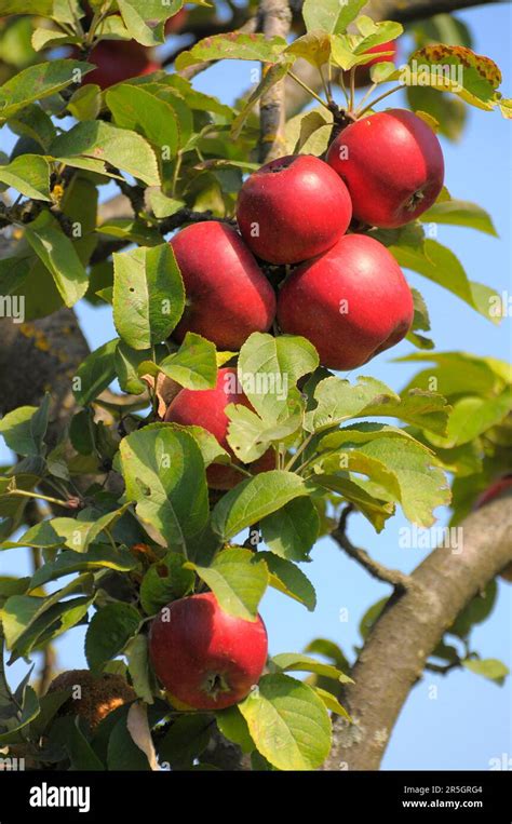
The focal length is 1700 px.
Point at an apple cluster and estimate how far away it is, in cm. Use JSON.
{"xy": [308, 258], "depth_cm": 95.7}
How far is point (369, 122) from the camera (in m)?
0.96
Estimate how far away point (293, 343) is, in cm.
92.4
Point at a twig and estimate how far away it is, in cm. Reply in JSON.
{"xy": [366, 559], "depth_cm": 116.0}
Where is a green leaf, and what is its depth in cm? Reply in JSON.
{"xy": [374, 405], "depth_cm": 90.4}
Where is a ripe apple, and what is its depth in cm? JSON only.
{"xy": [348, 302], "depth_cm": 93.4}
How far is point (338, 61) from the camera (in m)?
0.95
